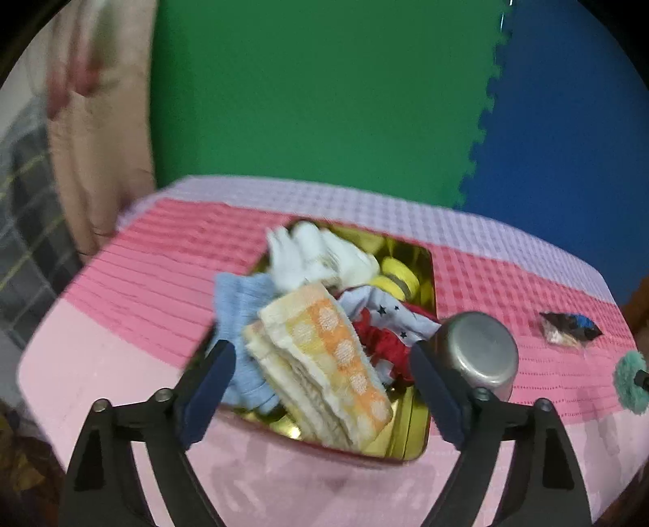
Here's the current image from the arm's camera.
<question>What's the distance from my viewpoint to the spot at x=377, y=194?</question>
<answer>49.2 cm</answer>
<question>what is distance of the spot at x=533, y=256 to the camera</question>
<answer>38.8 cm</answer>
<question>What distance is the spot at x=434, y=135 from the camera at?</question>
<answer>39.1 cm</answer>
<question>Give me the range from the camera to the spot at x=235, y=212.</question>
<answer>40.4 cm</answer>
